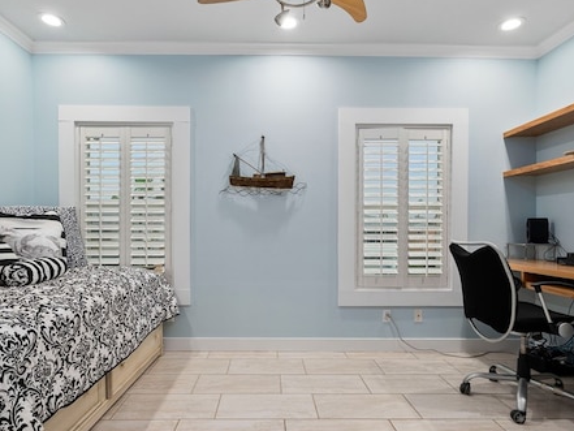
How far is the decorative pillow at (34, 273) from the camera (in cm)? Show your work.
Edges: (1, 276), (67, 265)
Real size ≈ 36.6 cm
Size in the image = √((67 - 1)² + (276 - 265)²) = 67 px
Focal length ≈ 380 px
Depth = focal length × real size / size in the image = 380 × 36.6 / 67 = 207.6 cm
